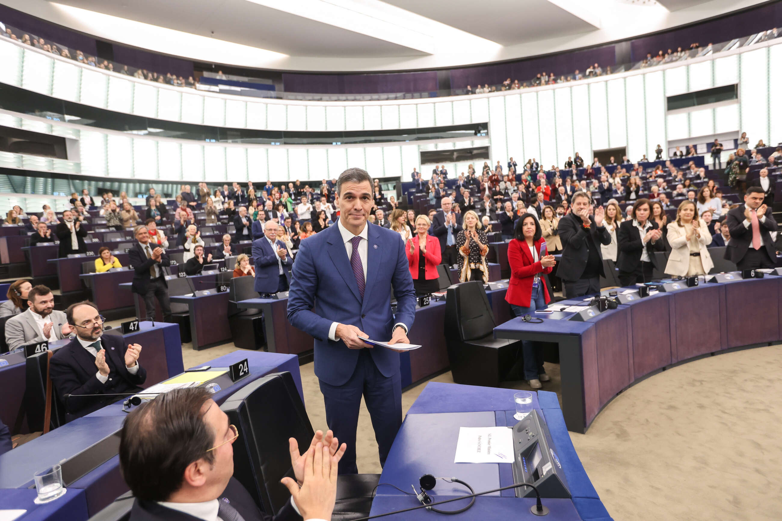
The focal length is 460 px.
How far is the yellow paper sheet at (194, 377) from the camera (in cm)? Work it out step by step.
Endpoints: (162, 383), (227, 369)
Physical size ≈ 32.1 cm
Size in pixels = √((227 - 162)² + (383 - 369)²) = 66 px
Distance from the camera = focal length × physical size / size in pixels = 460 × 32.1 / 66 = 223.7 cm
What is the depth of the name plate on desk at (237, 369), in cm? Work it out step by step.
Endpoints: (229, 375), (248, 366)
Physical size ≈ 10.4 cm
Size in pixels = √((248 - 229)² + (375 - 366)²) = 21 px
Distance from the camera = focal length × physical size / size in pixels = 460 × 10.4 / 21 = 227.8 cm
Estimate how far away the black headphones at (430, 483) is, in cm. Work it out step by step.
Endpoints: (416, 492), (475, 501)
Physical size ≈ 15.3 cm
Size in pixels = √((475 - 416)² + (501 - 492)²) = 60 px
Distance from the camera = focal length × physical size / size in pixels = 460 × 15.3 / 60 = 117.3 cm
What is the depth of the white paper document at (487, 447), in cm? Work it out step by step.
Endpoints: (456, 445), (513, 445)
Physical size ≈ 17.4 cm
Size in pixels = 513 - 456 = 57 px
Distance from the camera = focal length × physical size / size in pixels = 460 × 17.4 / 57 = 140.4 cm
